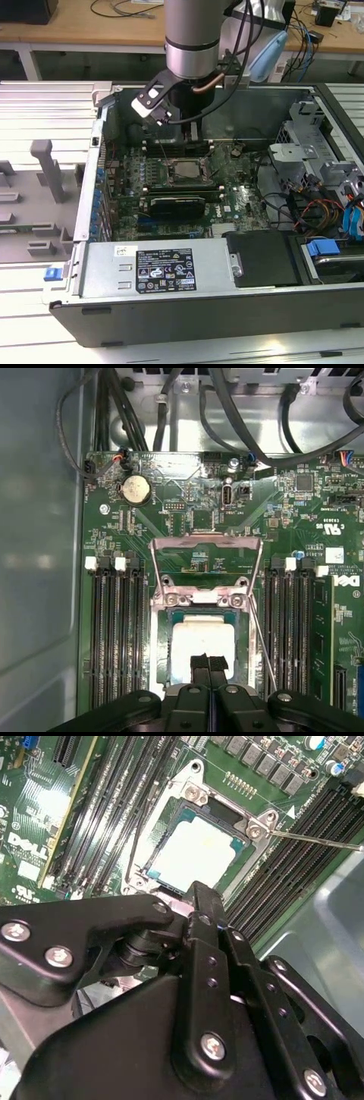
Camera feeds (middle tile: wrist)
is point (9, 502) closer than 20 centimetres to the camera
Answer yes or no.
Yes

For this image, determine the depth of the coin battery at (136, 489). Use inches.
8.6 inches, roughly.

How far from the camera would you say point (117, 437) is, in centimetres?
About 24.5 centimetres from the camera.

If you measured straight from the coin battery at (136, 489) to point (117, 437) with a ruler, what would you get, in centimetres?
Around 5.7 centimetres, point to point.

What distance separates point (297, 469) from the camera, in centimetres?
Roughly 22.0 centimetres.

